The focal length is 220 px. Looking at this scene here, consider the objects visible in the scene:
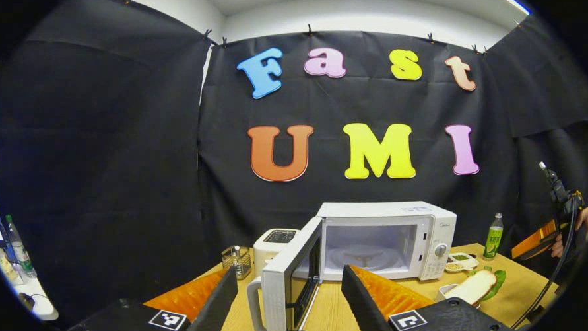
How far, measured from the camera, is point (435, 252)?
1.348 ft

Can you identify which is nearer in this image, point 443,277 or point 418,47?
point 443,277

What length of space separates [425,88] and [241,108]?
0.969 m

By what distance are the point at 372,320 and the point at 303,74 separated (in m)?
1.125

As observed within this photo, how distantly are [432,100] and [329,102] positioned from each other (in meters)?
0.540

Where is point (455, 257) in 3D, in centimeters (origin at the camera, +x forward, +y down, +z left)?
(52.5, 36.0, -58.6)

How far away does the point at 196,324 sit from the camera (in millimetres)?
58

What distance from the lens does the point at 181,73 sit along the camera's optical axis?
2.797 feet

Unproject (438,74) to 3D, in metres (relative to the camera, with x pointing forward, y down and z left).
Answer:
(0.861, -0.583, -0.786)

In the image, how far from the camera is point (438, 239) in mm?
415

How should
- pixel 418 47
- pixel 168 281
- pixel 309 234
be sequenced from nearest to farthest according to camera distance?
pixel 309 234 < pixel 168 281 < pixel 418 47

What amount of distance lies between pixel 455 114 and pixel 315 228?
38.88 inches

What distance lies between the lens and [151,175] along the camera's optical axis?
723 millimetres

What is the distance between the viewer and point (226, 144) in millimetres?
990

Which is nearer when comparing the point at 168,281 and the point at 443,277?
the point at 443,277

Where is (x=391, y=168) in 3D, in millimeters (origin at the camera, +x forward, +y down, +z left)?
(885, 11, -442)

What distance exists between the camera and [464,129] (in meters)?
0.794

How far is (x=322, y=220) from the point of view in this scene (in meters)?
0.493

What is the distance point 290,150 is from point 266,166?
0.134m

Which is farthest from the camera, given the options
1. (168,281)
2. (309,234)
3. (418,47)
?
(418,47)

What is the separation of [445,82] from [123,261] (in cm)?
176.7

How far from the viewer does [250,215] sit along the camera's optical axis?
951 millimetres

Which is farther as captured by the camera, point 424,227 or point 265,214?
point 265,214
